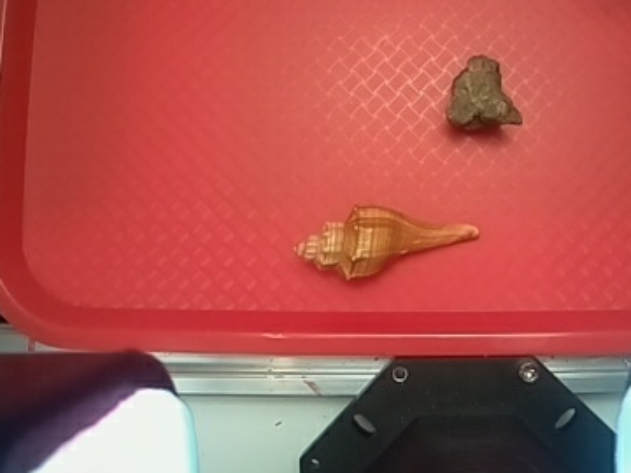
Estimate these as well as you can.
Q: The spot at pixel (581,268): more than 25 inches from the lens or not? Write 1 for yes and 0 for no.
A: 0
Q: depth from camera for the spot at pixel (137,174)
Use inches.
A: about 12.1 inches
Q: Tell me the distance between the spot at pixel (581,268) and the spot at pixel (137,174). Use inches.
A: about 9.1 inches
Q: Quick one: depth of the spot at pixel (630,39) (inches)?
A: about 10.9 inches
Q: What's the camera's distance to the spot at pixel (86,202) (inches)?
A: about 12.2 inches
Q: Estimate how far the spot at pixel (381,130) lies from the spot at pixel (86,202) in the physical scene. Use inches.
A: about 6.2 inches
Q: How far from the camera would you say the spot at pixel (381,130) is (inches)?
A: about 11.5 inches
